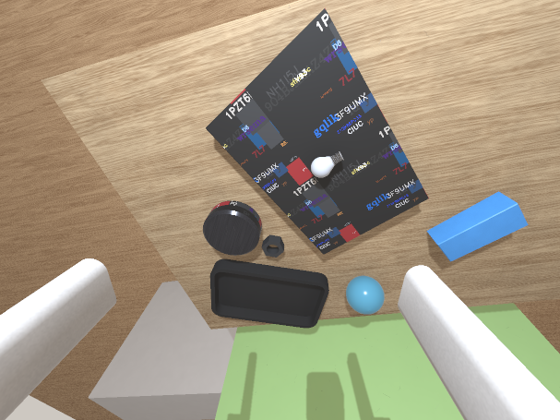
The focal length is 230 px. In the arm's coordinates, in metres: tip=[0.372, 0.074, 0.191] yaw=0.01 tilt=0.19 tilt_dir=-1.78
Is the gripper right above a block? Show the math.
Block: pixel (478, 226)
Spot straight below the gripper: (286, 137)
Error right in the image ≈ 0.262 m
Error up in the image ≈ -0.109 m
Image right, in the arm's axes = (cos(yaw), sin(yaw)) = (cos(0.01), sin(0.01)) = (1.000, 0.010)
Image up, in the arm's axes = (-sin(yaw), cos(yaw)) = (-0.010, 1.000)
Move = error right · image right + error up · image up = 0.262 · (1.000, 0.010) + (-0.109) · (-0.010, 1.000) = (0.263, -0.106) m
Goal = tip + move = (0.372, 0.074) + (0.263, -0.106) = (0.635, -0.032) m
Distance to move = √(0.263² + (-0.106)²) = 0.284 m
Lined up (within 0.02 m)? 0.284 ≥ 0.02, so no
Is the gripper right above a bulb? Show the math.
Bulb: pixel (325, 164)
Spot straight below the gripper: (286, 137)
Error right in the image ≈ 0.045 m
Error up in the image ≈ -0.022 m
Image right, in the arm's axes = (cos(yaw), sin(yaw)) = (cos(0.01), sin(0.01)) = (1.000, 0.010)
Image up, in the arm's axes = (-sin(yaw), cos(yaw)) = (-0.010, 1.000)
Move = error right · image right + error up · image up = 0.045 · (1.000, 0.010) + (-0.022) · (-0.010, 1.000) = (0.045, -0.022) m
Goal = tip + move = (0.372, 0.074) + (0.045, -0.022) = (0.417, 0.052) m
Distance to move = √(0.045² + (-0.022)²) = 0.050 m
Lined up (within 0.02 m)? 0.050 ≥ 0.02, so no
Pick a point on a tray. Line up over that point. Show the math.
Tray: pixel (268, 294)
Spot straight below the gripper: (286, 137)
Error right in the image ≈ -0.033 m
Error up in the image ≈ -0.311 m
Image right, in the arm's axes = (cos(yaw), sin(yaw)) = (cos(0.01), sin(0.01)) = (1.000, 0.010)
Image up, in the arm's axes = (-sin(yaw), cos(yaw)) = (-0.010, 1.000)
Move = error right · image right + error up · image up = -0.033 · (1.000, 0.010) + (-0.311) · (-0.010, 1.000) = (-0.030, -0.311) m
Goal = tip + move = (0.372, 0.074) + (-0.030, -0.311) = (0.342, -0.237) m
Distance to move = √((-0.030)² + (-0.311)²) = 0.312 m
Lined up before moving (within 0.02 m)? 0.312 ≥ 0.02, so no
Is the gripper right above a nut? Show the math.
Nut: pixel (270, 249)
Spot straight below the gripper: (286, 137)
Error right in the image ≈ -0.025 m
Error up in the image ≈ -0.191 m
Image right, in the arm's axes = (cos(yaw), sin(yaw)) = (cos(0.01), sin(0.01)) = (1.000, 0.010)
Image up, in the arm's axes = (-sin(yaw), cos(yaw)) = (-0.010, 1.000)
Move = error right · image right + error up · image up = -0.025 · (1.000, 0.010) + (-0.191) · (-0.010, 1.000) = (-0.023, -0.191) m
Goal = tip + move = (0.372, 0.074) + (-0.023, -0.191) = (0.349, -0.117) m
Distance to move = √((-0.023)² + (-0.191)²) = 0.192 m
Lined up (within 0.02 m)? 0.192 ≥ 0.02, so no
